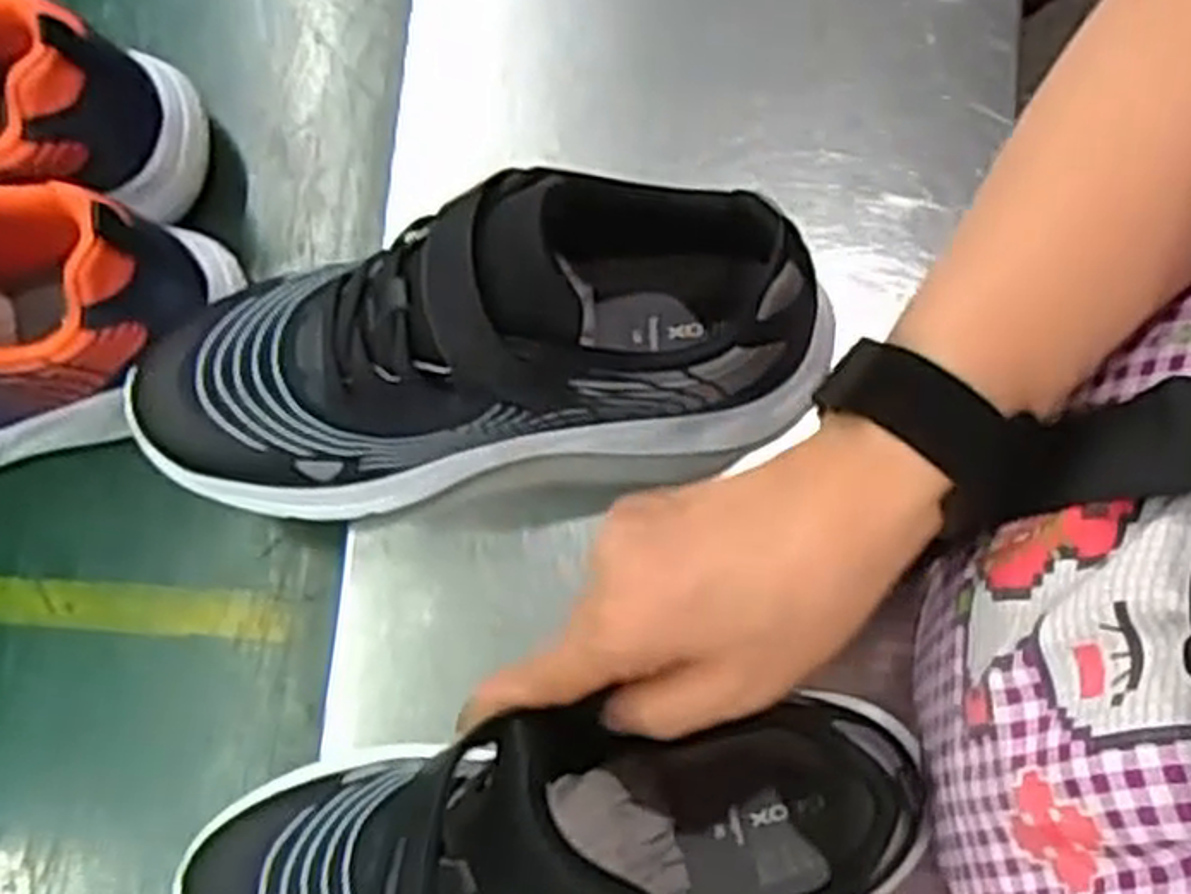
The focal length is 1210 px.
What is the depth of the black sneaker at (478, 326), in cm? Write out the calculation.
Opposite edges: (125, 396), (821, 286)
True size across the line of sight ≈ 26.1 cm
Size in pixels = √((821 − 125)² + (396 − 286)²) = 705 px
Depth = focal length × true size ÷ size in pixels = 1210 × 26.1 ÷ 705 = 44.8 cm
